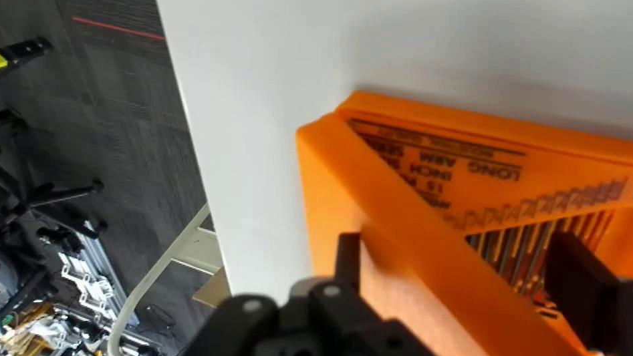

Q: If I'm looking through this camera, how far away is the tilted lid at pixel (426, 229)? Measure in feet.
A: 0.5 feet
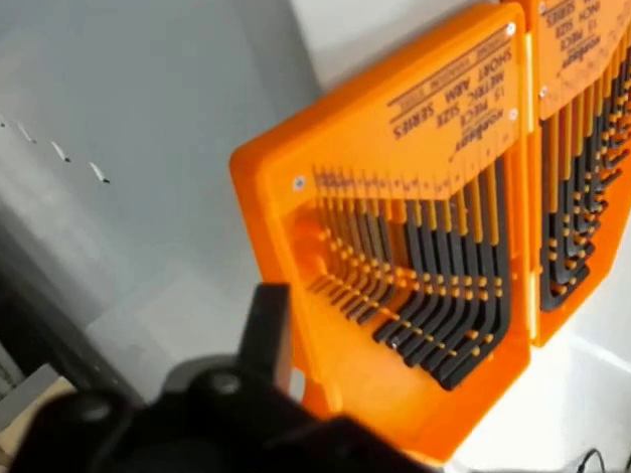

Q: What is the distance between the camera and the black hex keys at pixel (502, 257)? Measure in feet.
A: 1.1 feet
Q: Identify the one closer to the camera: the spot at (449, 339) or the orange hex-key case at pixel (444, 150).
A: the orange hex-key case at pixel (444, 150)
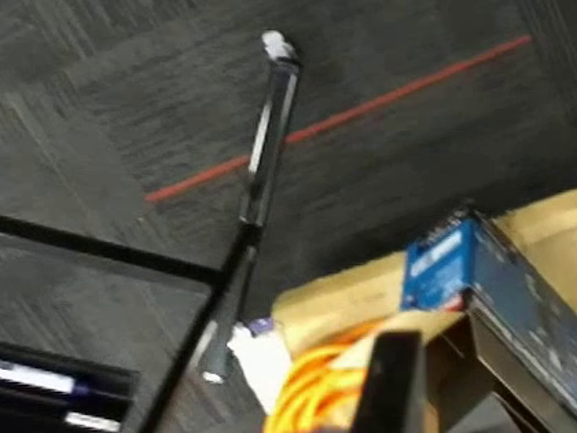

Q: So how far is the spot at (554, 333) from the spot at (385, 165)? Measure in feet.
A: 1.2 feet
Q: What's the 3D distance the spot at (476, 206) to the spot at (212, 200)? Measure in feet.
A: 1.3 feet
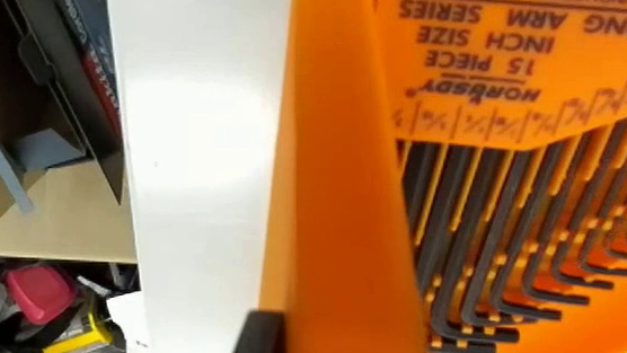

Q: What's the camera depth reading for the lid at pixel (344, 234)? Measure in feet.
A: 0.5 feet
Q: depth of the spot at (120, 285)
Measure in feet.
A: 4.3 feet
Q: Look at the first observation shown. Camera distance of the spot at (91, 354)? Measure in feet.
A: 18.6 feet
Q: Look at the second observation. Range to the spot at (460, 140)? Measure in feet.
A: 0.9 feet
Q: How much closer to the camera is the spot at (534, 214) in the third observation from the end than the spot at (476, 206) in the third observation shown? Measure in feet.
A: 3.7 feet
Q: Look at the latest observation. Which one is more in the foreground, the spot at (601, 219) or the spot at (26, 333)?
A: the spot at (601, 219)
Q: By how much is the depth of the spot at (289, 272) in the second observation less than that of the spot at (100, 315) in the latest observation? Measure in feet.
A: 3.6 feet
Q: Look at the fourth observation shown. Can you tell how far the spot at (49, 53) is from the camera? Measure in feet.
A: 3.0 feet
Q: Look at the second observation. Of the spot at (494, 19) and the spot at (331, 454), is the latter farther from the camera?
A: no
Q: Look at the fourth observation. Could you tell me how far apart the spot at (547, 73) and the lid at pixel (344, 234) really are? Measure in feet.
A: 0.4 feet
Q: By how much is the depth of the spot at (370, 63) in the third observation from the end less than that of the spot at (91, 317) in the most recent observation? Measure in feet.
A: 3.6 feet
